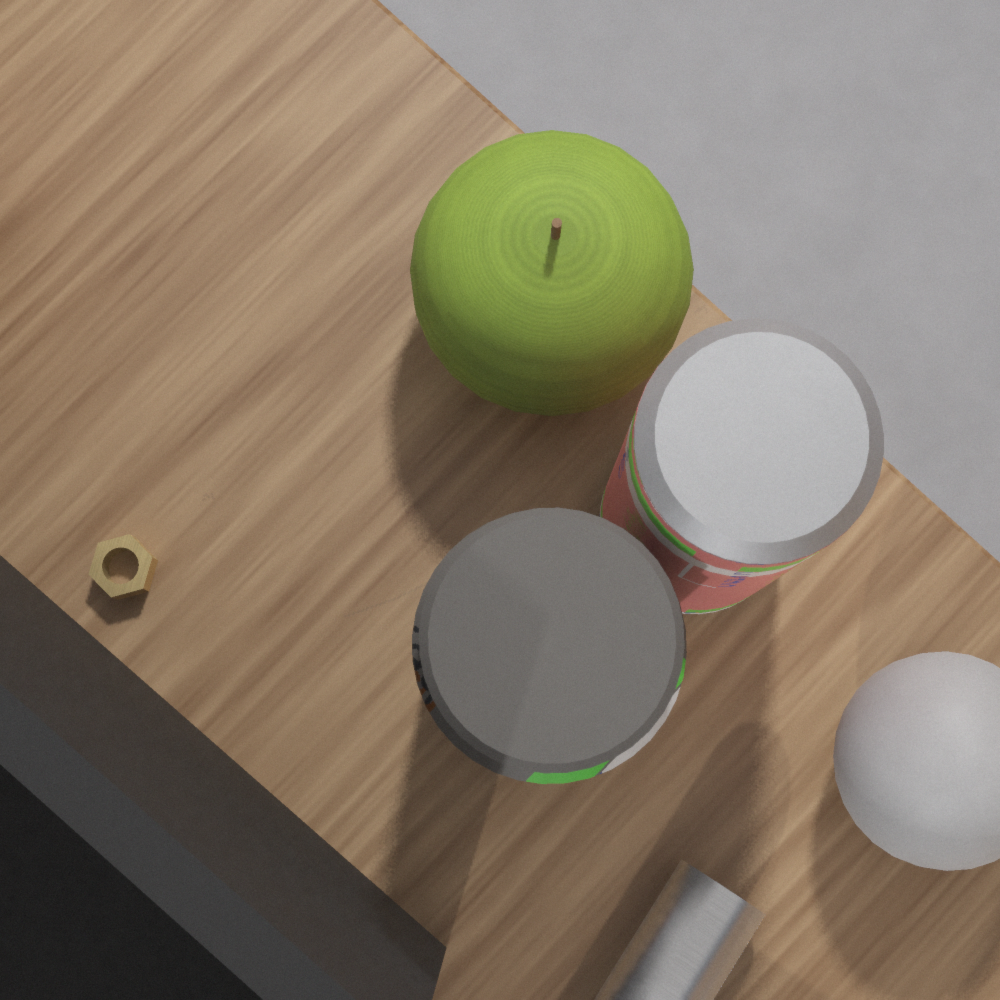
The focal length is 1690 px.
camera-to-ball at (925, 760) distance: 422 millimetres
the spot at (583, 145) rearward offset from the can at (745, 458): 87 millimetres
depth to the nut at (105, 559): 479 millimetres
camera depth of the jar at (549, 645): 355 millimetres
